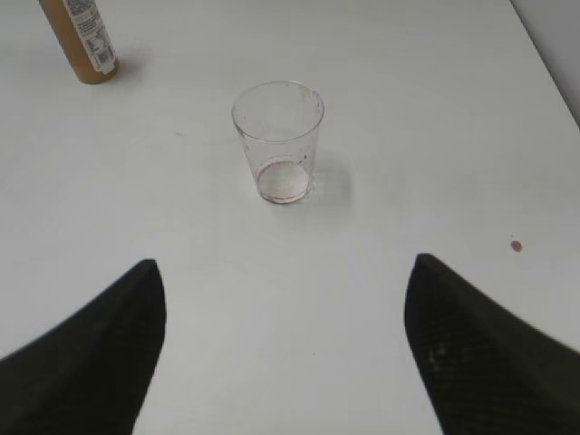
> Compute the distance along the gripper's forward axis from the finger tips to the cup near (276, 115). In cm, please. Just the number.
29.9
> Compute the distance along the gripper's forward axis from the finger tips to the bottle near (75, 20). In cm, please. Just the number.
39.1
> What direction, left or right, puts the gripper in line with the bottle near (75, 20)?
left
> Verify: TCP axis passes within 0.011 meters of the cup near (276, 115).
no
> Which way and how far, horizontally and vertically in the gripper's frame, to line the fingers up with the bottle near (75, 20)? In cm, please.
20.5 to the left, 5.2 up
